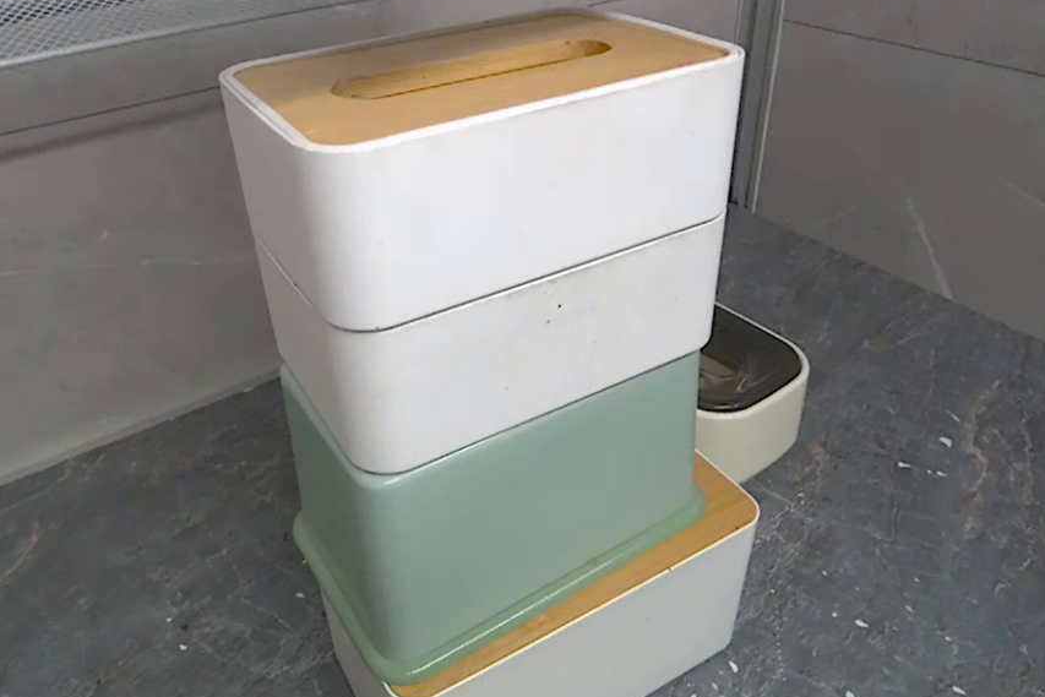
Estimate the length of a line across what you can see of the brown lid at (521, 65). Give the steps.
Real span ≈ 16.2 cm
Edge pixels: (271, 109), (692, 36)
Apparent span = sqrt((692 - 271)^2 + (109 - 36)^2) = 427 px
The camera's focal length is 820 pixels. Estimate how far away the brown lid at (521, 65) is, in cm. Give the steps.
Depth = focal length * real span / apparent span = 820 * 16.2 / 427 = 31.1 cm
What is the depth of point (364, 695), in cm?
40.7
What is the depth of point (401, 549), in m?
0.32
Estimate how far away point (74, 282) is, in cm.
61.7
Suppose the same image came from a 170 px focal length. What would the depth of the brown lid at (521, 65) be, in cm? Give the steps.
Depth = focal length * real span / apparent span = 170 * 16.2 / 427 = 6.4 cm
